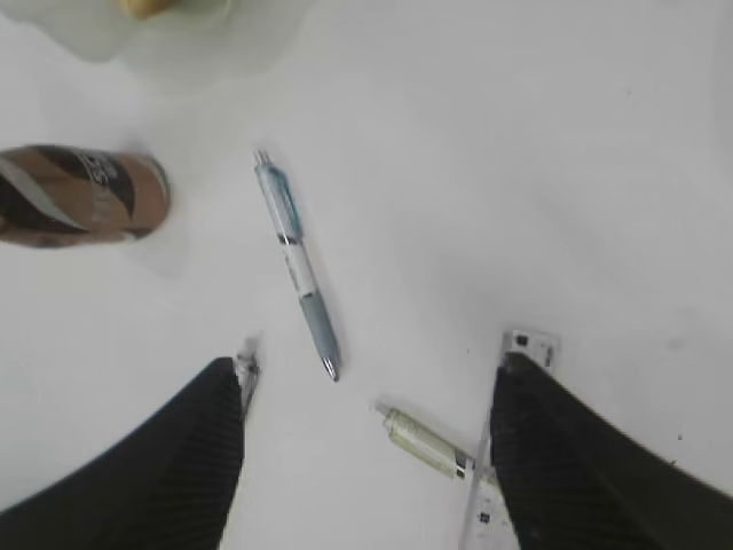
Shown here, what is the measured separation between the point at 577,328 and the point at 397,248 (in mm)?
106

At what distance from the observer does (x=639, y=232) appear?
0.947ft

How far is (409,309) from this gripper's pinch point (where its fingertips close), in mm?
205

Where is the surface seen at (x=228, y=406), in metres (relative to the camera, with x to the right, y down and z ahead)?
(-0.027, 0.029, 0.107)

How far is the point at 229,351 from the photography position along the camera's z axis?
0.358 m

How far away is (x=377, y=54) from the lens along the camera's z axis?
1.052 ft

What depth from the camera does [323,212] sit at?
0.335m

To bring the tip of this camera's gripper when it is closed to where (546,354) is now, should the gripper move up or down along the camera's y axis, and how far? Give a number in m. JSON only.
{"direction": "down", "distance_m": 0.029}

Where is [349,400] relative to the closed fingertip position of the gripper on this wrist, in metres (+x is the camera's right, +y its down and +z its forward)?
(-0.010, 0.063, 0.218)

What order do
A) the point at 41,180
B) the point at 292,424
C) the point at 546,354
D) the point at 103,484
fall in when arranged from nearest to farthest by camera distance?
the point at 103,484, the point at 41,180, the point at 546,354, the point at 292,424

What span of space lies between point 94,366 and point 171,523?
1.145ft

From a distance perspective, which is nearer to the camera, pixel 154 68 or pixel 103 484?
pixel 103 484

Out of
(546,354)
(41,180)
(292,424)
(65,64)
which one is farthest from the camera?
(65,64)

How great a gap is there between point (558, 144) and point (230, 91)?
196mm

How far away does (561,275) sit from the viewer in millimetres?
301

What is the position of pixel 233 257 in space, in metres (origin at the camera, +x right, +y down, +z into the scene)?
(-0.085, 0.003, 0.353)

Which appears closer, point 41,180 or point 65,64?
point 41,180

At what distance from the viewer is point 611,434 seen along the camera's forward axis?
8.5cm

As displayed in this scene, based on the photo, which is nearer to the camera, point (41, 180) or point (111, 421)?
point (41, 180)

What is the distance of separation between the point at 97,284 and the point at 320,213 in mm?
167

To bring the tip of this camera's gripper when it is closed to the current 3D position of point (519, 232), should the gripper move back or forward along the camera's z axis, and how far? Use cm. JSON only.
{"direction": "forward", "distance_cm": 18.4}

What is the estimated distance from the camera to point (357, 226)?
33.0 centimetres

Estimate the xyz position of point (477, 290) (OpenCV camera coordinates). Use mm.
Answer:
(60, 21, 313)

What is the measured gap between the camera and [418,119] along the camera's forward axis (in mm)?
316

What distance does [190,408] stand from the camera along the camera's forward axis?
94 mm

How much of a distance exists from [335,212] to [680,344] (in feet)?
0.646
